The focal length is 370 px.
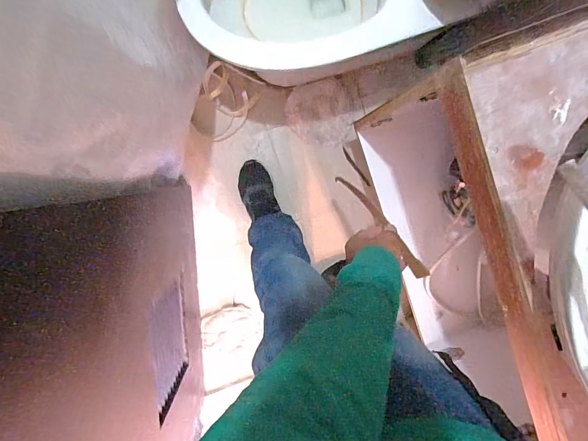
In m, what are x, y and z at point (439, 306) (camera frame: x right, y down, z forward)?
(0.403, 0.237, 1.012)

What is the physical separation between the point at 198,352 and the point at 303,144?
740mm

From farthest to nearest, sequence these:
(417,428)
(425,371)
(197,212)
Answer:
(197,212) → (425,371) → (417,428)

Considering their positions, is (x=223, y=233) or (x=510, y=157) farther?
(x=223, y=233)

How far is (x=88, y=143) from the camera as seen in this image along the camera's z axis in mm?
465

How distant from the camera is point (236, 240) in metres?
1.190

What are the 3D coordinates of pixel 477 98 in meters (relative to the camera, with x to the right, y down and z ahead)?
(0.206, -0.138, 0.412)

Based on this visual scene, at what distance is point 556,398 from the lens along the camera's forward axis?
18.58 inches

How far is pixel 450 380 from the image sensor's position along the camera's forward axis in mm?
509

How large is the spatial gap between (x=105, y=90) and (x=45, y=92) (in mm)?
121

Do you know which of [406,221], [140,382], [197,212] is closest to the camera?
[140,382]

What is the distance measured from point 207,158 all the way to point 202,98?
173mm

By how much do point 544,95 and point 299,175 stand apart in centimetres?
79.9

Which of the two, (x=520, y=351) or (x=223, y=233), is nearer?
(x=520, y=351)

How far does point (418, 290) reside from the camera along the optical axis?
1015 millimetres

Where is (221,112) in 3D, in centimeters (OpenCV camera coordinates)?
(-21.2, -31.7, 107.0)

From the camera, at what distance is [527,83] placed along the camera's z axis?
41.6 centimetres

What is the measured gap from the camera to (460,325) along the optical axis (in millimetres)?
994

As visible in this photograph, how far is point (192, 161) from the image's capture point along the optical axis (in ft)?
3.558

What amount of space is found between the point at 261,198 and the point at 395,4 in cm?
59.6

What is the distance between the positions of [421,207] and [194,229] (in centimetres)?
67.9

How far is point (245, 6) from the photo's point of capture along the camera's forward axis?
824 millimetres
